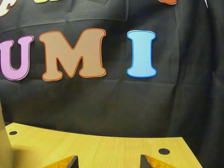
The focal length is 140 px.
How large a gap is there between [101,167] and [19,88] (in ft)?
2.344

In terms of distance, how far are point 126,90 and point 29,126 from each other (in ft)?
2.239

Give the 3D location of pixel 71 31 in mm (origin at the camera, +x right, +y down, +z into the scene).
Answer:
(-220, -341, 725)

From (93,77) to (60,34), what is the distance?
34.3 centimetres

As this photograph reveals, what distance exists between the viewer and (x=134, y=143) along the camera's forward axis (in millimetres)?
640

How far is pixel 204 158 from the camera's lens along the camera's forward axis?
2.291 feet

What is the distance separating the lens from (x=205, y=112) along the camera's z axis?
0.761 metres

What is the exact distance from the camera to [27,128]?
0.748 m

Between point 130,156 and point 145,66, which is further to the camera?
point 145,66

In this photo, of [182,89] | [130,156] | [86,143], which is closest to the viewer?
[130,156]

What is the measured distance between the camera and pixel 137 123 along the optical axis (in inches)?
30.65

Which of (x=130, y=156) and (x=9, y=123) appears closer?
(x=130, y=156)

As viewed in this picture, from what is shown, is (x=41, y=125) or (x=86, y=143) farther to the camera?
(x=41, y=125)

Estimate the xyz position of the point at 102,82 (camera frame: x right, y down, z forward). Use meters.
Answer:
(-0.047, -0.009, 0.756)

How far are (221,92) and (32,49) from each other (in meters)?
1.152

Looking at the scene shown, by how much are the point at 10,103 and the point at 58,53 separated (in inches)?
19.10

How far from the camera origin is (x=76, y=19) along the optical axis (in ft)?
2.355

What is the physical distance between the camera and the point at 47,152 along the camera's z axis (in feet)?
1.640

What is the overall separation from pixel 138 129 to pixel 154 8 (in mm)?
833

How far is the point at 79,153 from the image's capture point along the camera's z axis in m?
0.528

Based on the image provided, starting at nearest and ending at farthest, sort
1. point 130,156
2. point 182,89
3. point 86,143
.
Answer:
1. point 130,156
2. point 86,143
3. point 182,89

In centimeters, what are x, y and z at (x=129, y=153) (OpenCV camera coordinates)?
(7.9, 33.8, 54.1)

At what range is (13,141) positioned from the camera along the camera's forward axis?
1.798 ft
